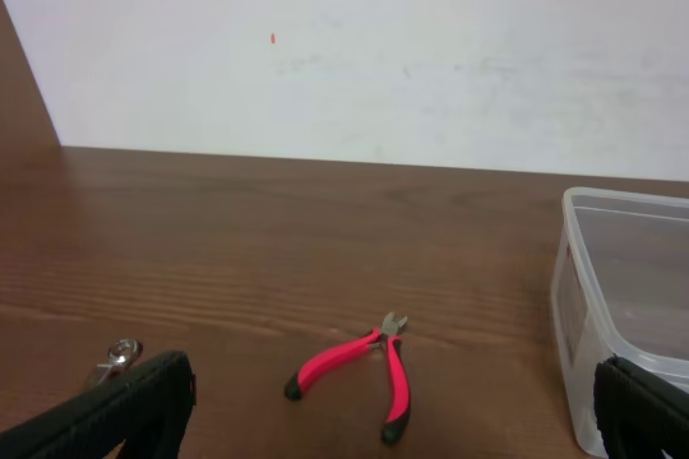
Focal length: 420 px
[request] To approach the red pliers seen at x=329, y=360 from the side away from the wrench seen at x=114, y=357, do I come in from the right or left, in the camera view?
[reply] right
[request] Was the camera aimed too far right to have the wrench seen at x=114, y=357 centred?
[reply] yes
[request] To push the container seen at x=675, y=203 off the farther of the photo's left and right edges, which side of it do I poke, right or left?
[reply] right
